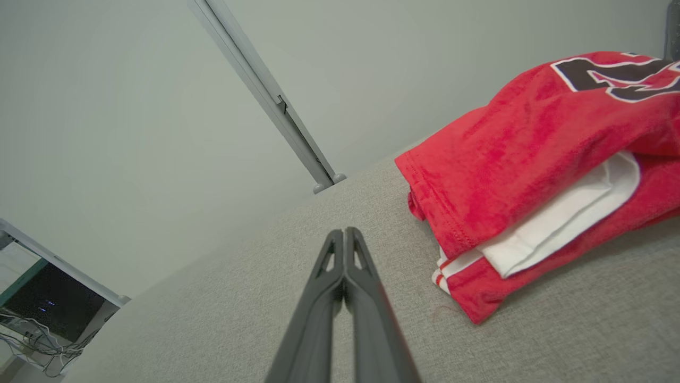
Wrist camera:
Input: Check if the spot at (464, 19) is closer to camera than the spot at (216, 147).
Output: yes
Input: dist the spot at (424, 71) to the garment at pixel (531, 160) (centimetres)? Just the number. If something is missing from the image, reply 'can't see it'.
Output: 58.1
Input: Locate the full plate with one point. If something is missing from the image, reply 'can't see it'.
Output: can't see it
